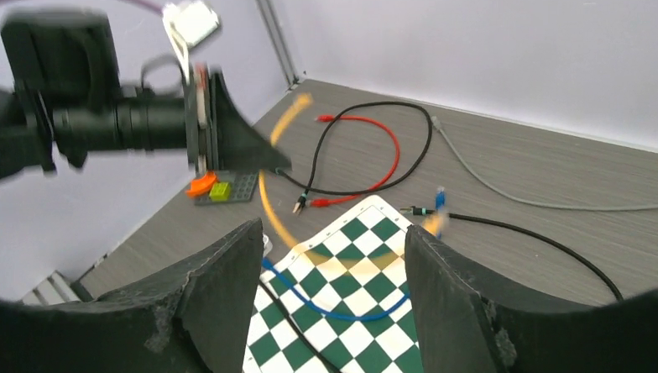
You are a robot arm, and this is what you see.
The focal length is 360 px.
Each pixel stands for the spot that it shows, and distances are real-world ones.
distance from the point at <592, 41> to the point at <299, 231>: 22 inches
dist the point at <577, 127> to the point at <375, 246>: 17 inches
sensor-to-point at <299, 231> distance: 26 inches
